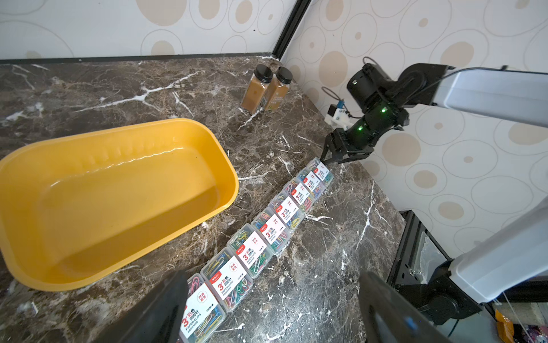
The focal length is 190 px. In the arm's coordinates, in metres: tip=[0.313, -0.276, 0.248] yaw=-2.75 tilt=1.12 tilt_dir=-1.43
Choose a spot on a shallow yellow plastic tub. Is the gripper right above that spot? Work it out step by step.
Shallow yellow plastic tub: at (101, 194)
Where the gripper would land: (198, 299)
Error right in the picture ~ -0.154 m
Error up in the picture ~ 0.117 m
Picture right, in the arm's axes = (cos(yaw), sin(yaw)) = (cos(-2.75), sin(-2.75)) = (-0.924, -0.382)
Picture up, in the arm's axes = (-sin(yaw), cos(yaw)) = (0.382, -0.924)
Move = error right * picture right + error up * picture up = -0.154 * (-0.924, -0.382) + 0.117 * (0.382, -0.924) = (0.187, -0.049) m
New position = tip + move = (0.313, -0.276) + (0.187, -0.049) = (0.500, -0.325) m
Length of the move = sqrt(0.187**2 + (-0.049)**2) = 0.193 m
Lined up (within 0.02 m)? 0.193 >= 0.02, so no
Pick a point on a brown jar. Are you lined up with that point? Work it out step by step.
Brown jar: at (261, 77)
Where the gripper would land: (198, 299)
Error right in the picture ~ 0.042 m
Error up in the picture ~ 0.388 m
Picture right, in the arm's axes = (cos(yaw), sin(yaw)) = (cos(-2.75), sin(-2.75)) = (-0.924, -0.382)
Picture up, in the arm's axes = (-sin(yaw), cos(yaw)) = (0.382, -0.924)
Move = error right * picture right + error up * picture up = 0.042 * (-0.924, -0.382) + 0.388 * (0.382, -0.924) = (0.109, -0.375) m
New position = tip + move = (0.313, -0.276) + (0.109, -0.375) = (0.422, -0.651) m
Length of the move = sqrt(0.109**2 + (-0.375)**2) = 0.391 m
Lined up (within 0.02 m)? 0.391 >= 0.02, so no
